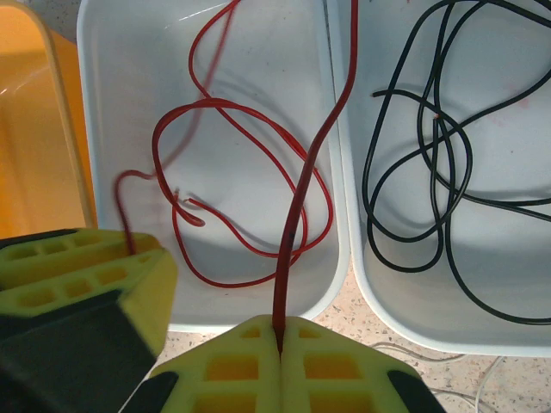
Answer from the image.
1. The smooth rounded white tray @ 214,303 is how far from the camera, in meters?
0.24
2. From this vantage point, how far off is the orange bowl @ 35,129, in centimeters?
32
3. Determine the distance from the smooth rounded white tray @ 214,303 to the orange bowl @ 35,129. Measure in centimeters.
25
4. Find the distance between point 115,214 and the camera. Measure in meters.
0.23
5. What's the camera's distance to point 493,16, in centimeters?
21
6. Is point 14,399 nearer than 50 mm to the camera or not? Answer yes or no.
no
